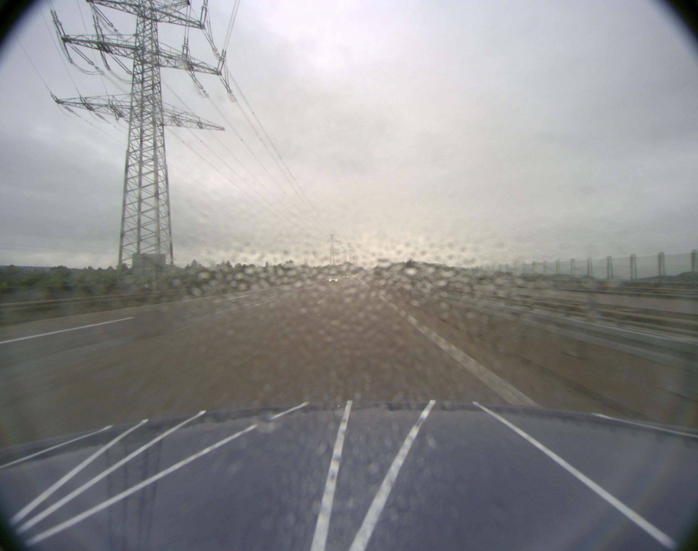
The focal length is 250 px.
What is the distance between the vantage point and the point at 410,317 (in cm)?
929

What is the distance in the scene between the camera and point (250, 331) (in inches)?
303

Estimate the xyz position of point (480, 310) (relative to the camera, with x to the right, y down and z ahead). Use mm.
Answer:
(3329, 823, 6299)

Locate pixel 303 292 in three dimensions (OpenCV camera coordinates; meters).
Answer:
(-4.68, 1.44, 24.70)

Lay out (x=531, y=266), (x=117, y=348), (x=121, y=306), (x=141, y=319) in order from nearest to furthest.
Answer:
(x=117, y=348), (x=141, y=319), (x=121, y=306), (x=531, y=266)

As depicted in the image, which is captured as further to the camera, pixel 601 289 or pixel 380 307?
pixel 601 289

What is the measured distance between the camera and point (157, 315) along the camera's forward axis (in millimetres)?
11919

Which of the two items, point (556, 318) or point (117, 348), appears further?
point (556, 318)

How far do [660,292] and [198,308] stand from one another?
33.4m

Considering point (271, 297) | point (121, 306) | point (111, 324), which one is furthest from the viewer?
point (271, 297)

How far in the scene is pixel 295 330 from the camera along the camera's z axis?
762 centimetres

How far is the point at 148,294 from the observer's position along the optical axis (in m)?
17.0

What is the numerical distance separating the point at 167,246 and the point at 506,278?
65.0 meters

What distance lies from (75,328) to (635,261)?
3801cm

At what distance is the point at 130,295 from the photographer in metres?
17.0

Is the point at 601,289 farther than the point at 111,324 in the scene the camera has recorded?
Yes

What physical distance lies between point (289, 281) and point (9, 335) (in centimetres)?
4562

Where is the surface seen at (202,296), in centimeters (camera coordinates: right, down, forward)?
(-1353, 164, 2249)

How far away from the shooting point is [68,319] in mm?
11396

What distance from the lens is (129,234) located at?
4491 centimetres

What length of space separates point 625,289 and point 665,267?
9.34 ft

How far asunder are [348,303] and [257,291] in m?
18.7

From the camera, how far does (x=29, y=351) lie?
20.3 feet
